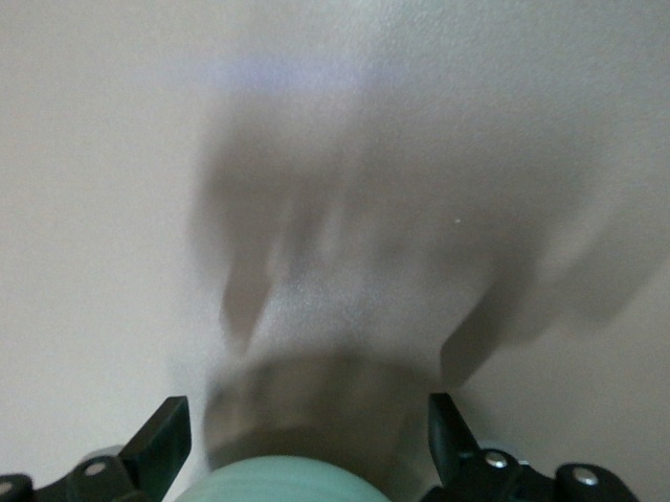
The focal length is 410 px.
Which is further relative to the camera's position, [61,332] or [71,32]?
[61,332]

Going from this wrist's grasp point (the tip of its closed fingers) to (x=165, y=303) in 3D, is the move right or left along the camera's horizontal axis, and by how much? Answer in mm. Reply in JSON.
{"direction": "left", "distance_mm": 59}

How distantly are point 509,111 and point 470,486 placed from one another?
0.10 m

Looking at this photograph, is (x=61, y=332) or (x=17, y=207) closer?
(x=17, y=207)

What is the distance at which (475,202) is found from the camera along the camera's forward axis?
13.1 centimetres

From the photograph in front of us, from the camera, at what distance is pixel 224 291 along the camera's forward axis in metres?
0.16

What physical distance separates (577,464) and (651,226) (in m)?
0.08

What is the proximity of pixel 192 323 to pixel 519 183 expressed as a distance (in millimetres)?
134

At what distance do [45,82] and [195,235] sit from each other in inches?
2.77

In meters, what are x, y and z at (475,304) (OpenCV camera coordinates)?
(0.050, 0.019, 0.145)

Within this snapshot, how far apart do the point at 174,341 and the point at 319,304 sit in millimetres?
68

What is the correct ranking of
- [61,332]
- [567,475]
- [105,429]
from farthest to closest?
[105,429]
[61,332]
[567,475]

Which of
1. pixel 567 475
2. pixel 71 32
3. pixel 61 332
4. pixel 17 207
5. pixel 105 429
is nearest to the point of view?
pixel 567 475

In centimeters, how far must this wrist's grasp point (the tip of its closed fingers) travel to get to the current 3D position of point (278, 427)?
3.2

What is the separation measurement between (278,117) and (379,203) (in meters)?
0.04

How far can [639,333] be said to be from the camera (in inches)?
5.51

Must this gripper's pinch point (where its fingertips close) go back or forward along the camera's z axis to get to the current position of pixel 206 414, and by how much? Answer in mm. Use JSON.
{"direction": "forward", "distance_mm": 23}

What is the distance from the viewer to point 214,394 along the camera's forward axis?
181 mm

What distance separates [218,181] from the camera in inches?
5.54

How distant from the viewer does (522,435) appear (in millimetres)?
165

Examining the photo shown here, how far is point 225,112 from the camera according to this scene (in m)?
0.13

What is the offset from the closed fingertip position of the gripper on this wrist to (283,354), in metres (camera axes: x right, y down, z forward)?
(-0.012, -0.018, 0.003)

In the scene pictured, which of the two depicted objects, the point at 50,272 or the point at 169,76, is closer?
the point at 169,76

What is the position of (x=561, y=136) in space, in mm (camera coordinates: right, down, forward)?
(66, -35, 119)

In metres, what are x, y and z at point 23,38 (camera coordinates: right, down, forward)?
(-0.102, -0.070, 0.131)

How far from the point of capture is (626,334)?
141 mm

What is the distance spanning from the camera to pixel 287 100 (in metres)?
0.13
